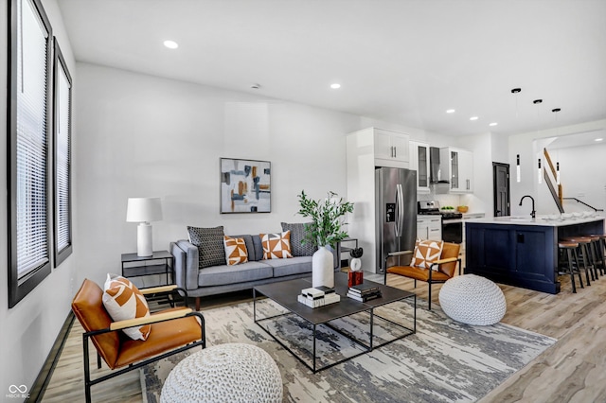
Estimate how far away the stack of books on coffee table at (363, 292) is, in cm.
263.3
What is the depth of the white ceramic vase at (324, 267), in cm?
281.6
